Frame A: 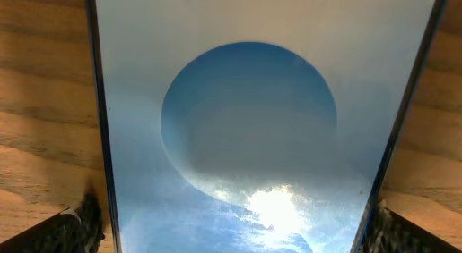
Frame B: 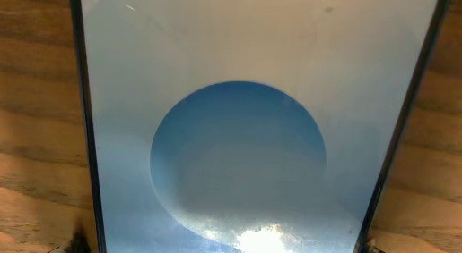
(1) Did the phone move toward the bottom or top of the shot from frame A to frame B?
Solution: bottom
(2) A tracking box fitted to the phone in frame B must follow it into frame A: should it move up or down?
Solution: up
